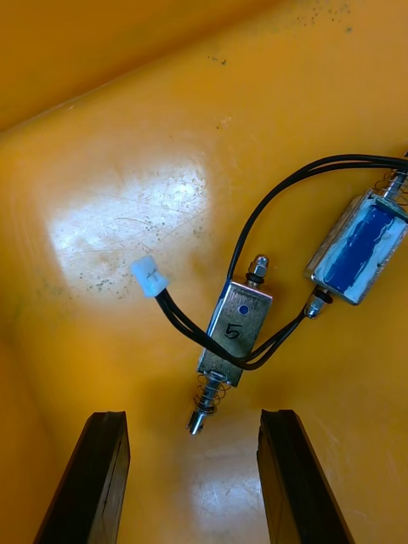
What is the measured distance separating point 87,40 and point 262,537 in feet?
0.571

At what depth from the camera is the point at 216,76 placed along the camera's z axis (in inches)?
4.12

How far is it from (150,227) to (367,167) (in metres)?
0.071

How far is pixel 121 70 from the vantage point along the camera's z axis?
106mm

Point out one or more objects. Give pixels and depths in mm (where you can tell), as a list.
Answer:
- thin black cable [252, 218]
- white plug [150, 275]: 75 mm

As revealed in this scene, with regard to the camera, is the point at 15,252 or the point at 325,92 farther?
the point at 15,252

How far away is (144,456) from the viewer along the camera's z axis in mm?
124

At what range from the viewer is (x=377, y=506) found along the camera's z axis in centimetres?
11.4

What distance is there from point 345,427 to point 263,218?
0.249ft

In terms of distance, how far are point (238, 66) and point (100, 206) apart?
63 millimetres

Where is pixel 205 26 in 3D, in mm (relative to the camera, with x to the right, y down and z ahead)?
(3, -72, 100)

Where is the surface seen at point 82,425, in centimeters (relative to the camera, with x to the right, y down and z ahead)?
(-4.3, 6.1, 12.5)

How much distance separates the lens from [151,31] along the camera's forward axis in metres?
0.095

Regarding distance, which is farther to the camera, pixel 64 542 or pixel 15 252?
pixel 15 252

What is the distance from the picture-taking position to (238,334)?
0.325 ft

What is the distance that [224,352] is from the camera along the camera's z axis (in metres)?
0.091

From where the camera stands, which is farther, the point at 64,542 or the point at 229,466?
the point at 229,466

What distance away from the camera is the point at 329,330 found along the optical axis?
10.9cm
